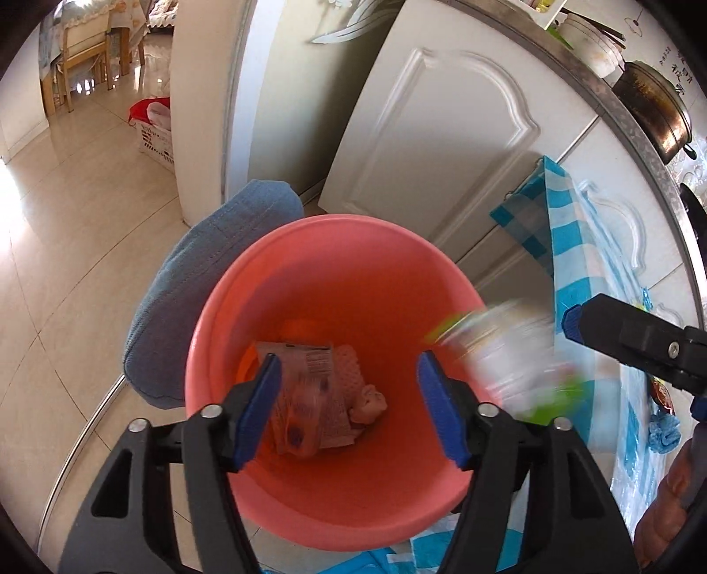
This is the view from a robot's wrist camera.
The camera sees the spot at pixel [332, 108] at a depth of 22.6 inches.
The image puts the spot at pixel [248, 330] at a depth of 9.2 inches.
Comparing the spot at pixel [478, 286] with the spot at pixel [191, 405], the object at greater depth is the spot at pixel [478, 286].
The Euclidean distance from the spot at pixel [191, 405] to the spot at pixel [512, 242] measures 24.7 inches.
